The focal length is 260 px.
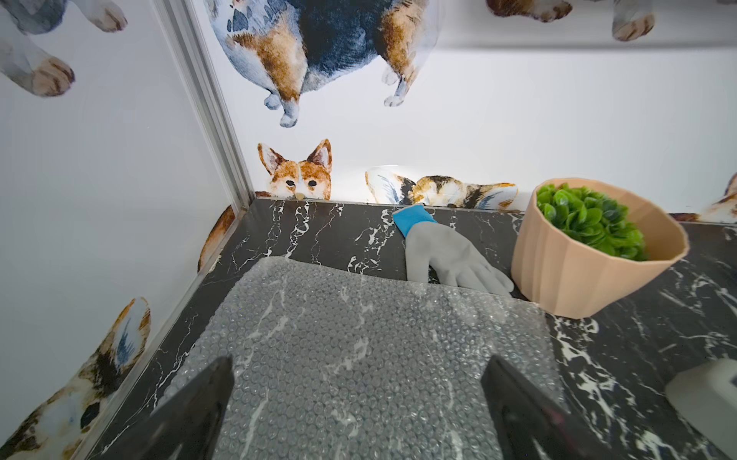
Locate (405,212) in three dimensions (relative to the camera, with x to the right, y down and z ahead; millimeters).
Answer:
(81, -20, 453)

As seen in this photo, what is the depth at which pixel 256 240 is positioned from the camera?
17.00 inches

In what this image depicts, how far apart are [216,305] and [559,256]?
1.364 feet

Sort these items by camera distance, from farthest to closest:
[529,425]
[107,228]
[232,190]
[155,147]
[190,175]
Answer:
1. [232,190]
2. [190,175]
3. [155,147]
4. [107,228]
5. [529,425]

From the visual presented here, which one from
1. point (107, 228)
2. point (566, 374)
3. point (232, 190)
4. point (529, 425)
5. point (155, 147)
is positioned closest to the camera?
point (529, 425)

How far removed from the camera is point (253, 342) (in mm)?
307

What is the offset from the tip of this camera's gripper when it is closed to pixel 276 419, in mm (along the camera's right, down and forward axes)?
(-82, 129, 157)

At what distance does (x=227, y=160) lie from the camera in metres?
0.487

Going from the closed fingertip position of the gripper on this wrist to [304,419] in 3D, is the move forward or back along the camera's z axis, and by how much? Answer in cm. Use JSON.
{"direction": "forward", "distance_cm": 15.6}

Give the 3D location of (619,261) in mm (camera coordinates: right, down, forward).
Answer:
(237, 31, 234)

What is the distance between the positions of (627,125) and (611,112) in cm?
3.7

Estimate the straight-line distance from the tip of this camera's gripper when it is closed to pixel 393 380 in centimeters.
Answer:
21.1

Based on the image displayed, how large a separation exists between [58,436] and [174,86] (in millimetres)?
423

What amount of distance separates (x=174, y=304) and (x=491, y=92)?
578 millimetres

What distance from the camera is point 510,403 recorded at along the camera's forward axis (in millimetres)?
80

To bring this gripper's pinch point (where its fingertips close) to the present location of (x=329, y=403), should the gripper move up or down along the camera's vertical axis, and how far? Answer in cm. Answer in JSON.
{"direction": "down", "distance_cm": 11.9}

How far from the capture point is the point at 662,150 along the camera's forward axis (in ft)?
1.362

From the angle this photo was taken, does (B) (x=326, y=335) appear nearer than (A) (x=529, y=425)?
No

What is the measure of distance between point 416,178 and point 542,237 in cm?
25.7

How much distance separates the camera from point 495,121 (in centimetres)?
42.9

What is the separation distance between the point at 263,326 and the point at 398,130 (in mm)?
360

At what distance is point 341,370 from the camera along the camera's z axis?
0.283 m

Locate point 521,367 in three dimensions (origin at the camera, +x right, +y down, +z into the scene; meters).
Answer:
(0.175, 0.144, 0.277)

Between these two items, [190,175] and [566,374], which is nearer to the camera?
[566,374]

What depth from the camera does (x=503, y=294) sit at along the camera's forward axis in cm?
32.4

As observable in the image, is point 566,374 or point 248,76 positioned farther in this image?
point 248,76

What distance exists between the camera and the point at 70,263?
27.4cm
